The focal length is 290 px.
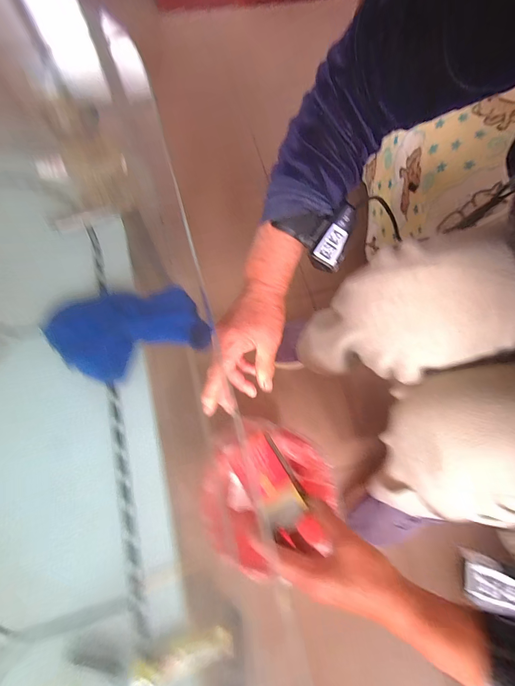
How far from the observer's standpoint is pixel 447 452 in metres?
0.218

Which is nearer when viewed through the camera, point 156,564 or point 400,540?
point 156,564

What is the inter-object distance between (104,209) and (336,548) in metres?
0.503

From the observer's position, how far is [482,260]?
21.1 centimetres

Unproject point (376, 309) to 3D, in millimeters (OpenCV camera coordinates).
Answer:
(100, -28, 244)

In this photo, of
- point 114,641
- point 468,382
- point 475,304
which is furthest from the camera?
point 114,641

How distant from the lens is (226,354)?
30.5 cm

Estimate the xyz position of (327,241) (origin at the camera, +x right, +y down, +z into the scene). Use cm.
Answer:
(7.4, -10.9, 31.0)

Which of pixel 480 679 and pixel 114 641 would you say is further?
pixel 114 641

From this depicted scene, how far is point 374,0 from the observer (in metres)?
0.217

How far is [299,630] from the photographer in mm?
700

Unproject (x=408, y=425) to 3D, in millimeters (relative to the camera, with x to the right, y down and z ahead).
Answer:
(130, 72, 252)

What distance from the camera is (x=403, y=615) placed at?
0.788 ft

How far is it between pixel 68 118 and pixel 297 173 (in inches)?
9.95

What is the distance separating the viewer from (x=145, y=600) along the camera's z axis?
28.2cm

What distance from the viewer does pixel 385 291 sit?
23.5 centimetres

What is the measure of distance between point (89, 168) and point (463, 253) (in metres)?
0.422

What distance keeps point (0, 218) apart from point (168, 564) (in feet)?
1.677

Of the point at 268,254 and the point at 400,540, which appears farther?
the point at 400,540

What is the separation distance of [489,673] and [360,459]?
0.395 meters

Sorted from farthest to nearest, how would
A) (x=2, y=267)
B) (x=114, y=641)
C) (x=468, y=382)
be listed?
(x=2, y=267) > (x=114, y=641) > (x=468, y=382)

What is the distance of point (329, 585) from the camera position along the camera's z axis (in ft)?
0.871

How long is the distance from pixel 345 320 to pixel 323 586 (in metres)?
0.252
